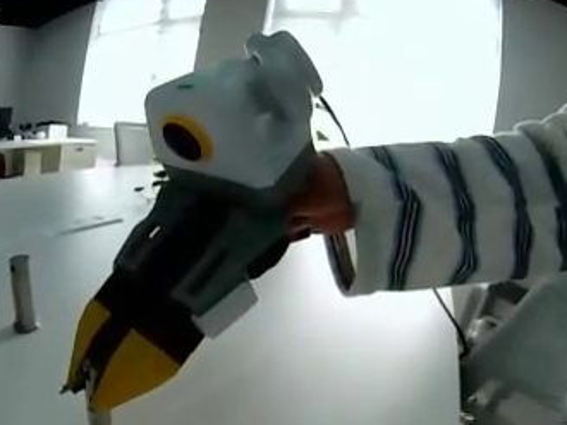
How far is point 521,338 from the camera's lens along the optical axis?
1.034 ft

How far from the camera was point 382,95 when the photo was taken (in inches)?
97.08

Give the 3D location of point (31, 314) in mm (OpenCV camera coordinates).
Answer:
(-207, 75, 242)

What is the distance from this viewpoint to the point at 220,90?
15.0cm

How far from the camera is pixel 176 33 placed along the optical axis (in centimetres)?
315.5

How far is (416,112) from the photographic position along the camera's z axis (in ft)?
7.817

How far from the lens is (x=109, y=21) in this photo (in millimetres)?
3521

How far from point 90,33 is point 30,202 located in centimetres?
407.0

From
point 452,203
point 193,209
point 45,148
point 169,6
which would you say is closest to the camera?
point 193,209

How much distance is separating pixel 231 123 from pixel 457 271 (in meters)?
0.176

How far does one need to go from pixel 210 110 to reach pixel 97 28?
459.0cm

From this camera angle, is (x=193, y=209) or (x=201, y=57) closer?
(x=193, y=209)

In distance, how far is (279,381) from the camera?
266mm

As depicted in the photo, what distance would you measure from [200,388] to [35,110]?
5293 millimetres

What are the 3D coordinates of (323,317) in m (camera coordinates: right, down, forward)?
(0.047, 0.116, 0.400)

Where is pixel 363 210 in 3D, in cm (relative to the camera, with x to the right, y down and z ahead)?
(4.8, -0.2, 21.8)

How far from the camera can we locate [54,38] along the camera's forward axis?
3868 millimetres

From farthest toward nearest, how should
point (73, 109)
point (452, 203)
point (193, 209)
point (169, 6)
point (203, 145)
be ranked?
point (73, 109) → point (169, 6) → point (452, 203) → point (193, 209) → point (203, 145)

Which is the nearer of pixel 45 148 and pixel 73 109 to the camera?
pixel 45 148

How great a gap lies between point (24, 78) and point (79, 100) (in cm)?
156.5

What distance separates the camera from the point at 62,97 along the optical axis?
3.834m

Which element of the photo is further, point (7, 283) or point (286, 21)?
point (286, 21)

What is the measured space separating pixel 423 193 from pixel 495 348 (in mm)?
245
